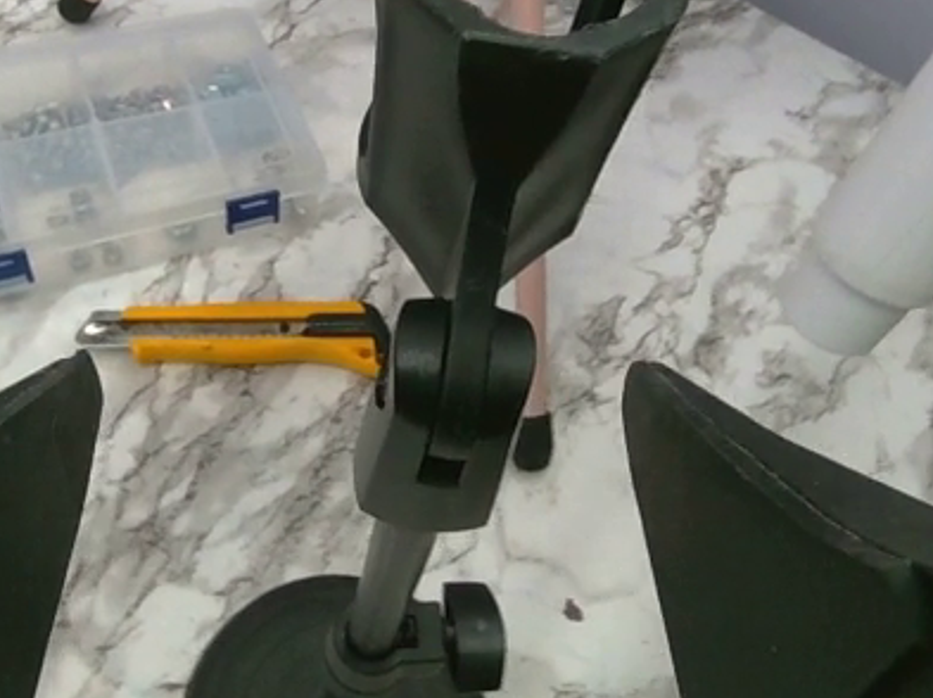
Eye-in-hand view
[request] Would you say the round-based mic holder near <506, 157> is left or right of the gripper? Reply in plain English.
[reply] For the round-based mic holder near <506, 157>, it's right.
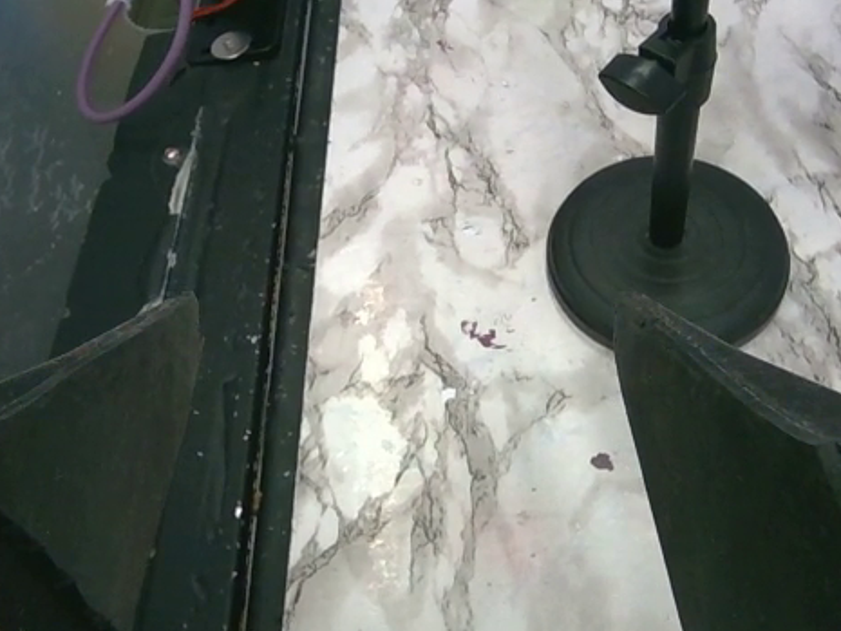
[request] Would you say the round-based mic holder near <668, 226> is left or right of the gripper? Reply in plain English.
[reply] For the round-based mic holder near <668, 226>, it's right.
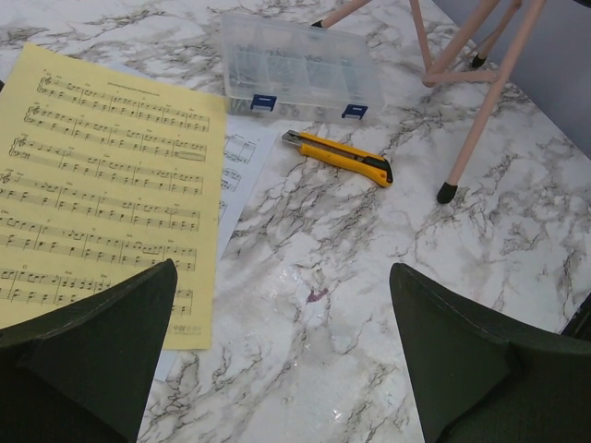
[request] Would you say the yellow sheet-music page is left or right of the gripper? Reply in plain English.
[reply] For the yellow sheet-music page, it's left.
